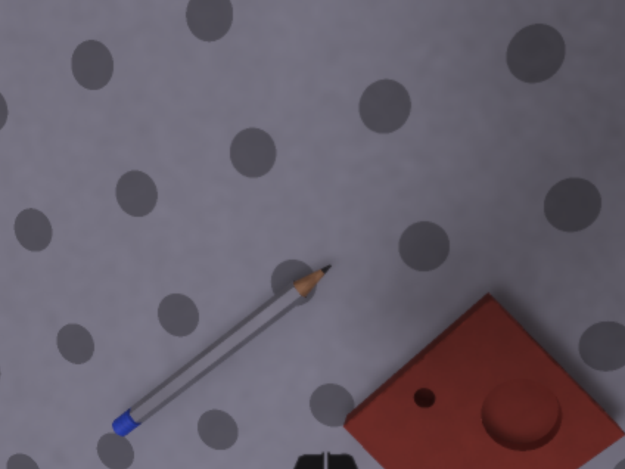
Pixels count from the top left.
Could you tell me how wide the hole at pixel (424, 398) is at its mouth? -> 0.007 meters.
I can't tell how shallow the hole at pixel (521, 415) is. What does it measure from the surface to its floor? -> 0.005 meters.
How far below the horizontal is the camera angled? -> 76 degrees.
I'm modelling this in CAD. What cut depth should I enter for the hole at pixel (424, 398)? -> 0.006 meters.
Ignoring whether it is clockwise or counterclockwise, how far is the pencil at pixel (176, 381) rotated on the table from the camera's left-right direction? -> 39 degrees.
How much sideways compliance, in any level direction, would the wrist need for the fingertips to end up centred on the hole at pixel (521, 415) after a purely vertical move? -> 0.052 meters.
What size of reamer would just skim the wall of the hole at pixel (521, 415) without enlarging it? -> 0.023 meters.
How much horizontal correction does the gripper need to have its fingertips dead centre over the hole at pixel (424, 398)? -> 0.024 meters.
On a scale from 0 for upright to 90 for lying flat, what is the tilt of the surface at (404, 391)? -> 90 degrees.
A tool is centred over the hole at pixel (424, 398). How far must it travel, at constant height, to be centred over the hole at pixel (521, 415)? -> 0.029 meters.
